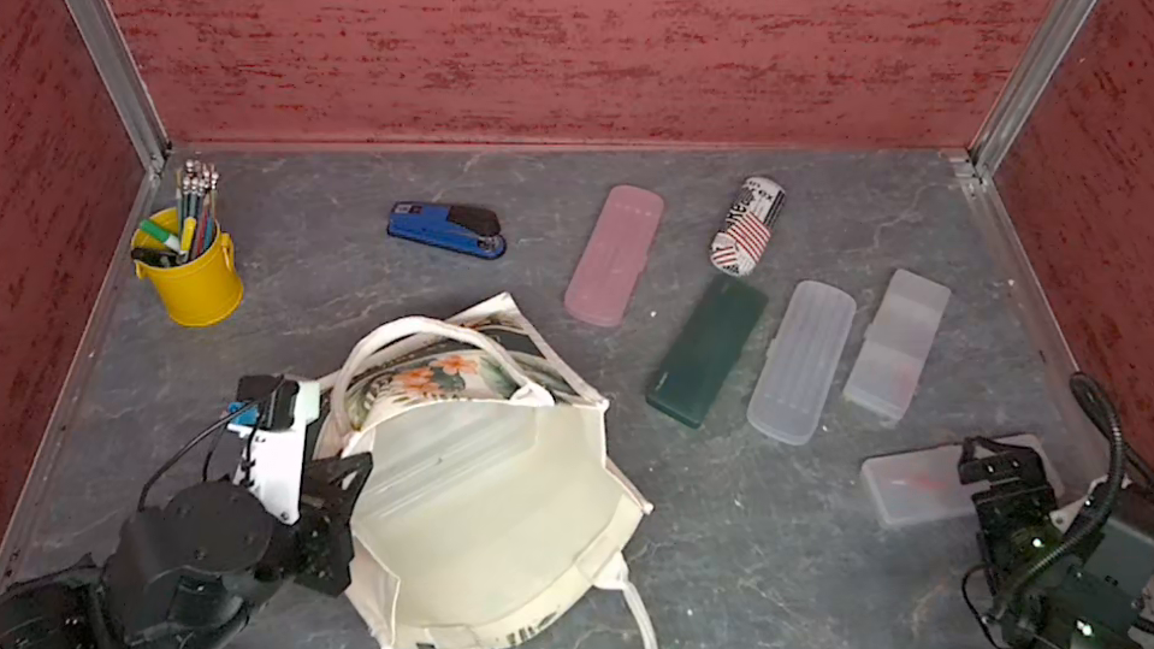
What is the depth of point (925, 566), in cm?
87.2
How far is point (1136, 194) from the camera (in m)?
0.974
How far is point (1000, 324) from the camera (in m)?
1.063
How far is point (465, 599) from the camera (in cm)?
77.3
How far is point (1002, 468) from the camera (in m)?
0.767
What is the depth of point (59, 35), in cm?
103.4
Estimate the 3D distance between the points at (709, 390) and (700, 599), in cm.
23.0
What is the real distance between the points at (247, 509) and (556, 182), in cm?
77.8
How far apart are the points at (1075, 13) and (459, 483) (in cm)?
91.9
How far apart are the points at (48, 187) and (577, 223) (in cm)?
63.7
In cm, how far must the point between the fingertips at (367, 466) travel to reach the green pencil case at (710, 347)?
49.9
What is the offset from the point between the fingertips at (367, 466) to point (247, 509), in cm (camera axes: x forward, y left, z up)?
-18.9, 3.0, 2.7
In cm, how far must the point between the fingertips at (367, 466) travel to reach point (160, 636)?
20.9
